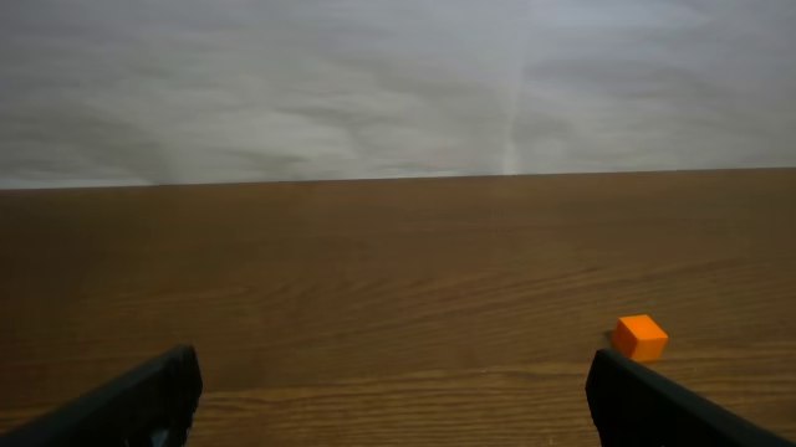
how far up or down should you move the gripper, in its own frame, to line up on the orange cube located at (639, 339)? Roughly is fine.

0.15 m down

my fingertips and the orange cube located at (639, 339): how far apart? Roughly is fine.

about 0.30 m

